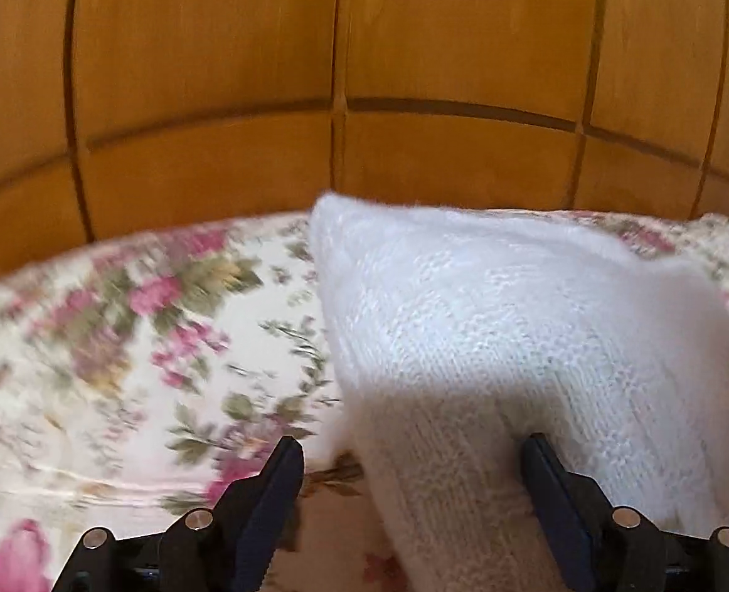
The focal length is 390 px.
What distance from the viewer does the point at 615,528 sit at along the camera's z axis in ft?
0.18

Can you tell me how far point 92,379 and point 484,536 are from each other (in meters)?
0.27

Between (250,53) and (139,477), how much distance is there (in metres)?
0.49

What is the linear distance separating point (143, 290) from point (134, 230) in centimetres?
26.4

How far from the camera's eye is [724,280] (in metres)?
0.37

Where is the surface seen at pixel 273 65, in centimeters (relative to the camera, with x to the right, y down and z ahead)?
(-12.8, -30.5, 43.3)

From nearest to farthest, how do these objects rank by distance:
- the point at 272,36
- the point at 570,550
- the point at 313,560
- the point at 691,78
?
the point at 570,550 < the point at 313,560 < the point at 272,36 < the point at 691,78

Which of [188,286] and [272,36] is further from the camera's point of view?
[272,36]

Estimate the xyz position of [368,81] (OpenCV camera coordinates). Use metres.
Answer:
(-0.003, -0.291, 0.464)

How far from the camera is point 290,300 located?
290 mm

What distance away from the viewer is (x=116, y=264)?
13.97 inches

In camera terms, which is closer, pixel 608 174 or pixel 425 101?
pixel 425 101

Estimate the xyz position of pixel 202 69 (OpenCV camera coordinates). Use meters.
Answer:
(-0.223, -0.305, 0.417)

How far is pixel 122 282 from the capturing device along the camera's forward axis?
32.6cm

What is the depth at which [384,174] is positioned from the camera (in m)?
0.53

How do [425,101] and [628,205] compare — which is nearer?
[425,101]

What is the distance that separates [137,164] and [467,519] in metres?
0.57

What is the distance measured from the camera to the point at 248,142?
1.582ft

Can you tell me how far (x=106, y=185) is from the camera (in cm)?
46.5

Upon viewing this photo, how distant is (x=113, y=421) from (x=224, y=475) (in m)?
0.10

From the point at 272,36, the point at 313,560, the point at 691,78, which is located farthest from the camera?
the point at 691,78

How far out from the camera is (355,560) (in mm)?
123

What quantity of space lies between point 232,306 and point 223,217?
291 millimetres
